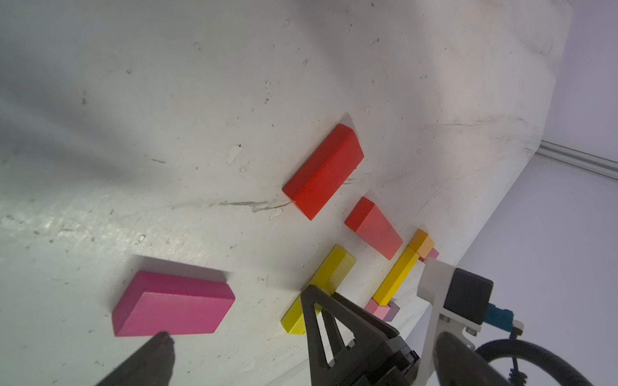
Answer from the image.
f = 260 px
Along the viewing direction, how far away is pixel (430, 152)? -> 0.297m
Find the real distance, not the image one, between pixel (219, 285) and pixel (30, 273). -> 0.091m
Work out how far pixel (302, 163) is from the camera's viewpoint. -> 0.179m
